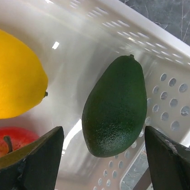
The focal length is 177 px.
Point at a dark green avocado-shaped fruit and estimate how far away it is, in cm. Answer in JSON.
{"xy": [114, 108], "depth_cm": 14.5}
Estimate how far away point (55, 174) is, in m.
0.121
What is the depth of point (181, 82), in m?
0.151
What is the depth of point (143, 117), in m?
0.156
